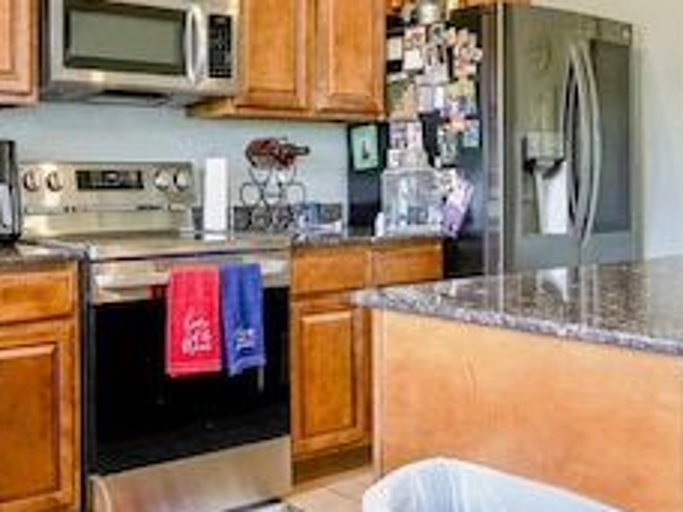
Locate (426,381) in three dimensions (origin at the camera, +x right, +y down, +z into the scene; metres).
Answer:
(0.16, 0.24, 1.90)

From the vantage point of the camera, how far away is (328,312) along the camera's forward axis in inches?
139

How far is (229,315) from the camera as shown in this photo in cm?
307

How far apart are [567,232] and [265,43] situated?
4.73 feet

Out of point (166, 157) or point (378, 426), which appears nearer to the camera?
point (378, 426)

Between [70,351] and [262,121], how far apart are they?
1592mm

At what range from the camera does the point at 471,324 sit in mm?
1796

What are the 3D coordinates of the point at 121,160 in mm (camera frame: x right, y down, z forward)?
(-866, -375, 3545)

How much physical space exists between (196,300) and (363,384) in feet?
3.11

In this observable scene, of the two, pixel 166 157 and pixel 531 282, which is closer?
pixel 531 282

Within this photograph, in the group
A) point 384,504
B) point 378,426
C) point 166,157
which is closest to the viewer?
point 384,504

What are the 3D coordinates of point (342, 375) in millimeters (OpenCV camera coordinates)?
(-12, 449, 3606)

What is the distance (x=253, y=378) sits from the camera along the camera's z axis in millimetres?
3211

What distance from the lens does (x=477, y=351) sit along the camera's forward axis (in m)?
1.81

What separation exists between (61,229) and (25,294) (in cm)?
68

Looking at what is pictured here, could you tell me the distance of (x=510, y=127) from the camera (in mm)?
3714

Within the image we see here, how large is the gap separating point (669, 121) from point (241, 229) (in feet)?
6.34

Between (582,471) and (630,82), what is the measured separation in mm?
2966

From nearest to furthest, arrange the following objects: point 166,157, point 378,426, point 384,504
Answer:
1. point 384,504
2. point 378,426
3. point 166,157

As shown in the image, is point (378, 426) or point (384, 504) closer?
point (384, 504)

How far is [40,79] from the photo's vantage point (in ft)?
9.91

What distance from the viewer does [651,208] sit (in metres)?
4.35

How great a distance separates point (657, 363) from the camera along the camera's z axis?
1.55 meters
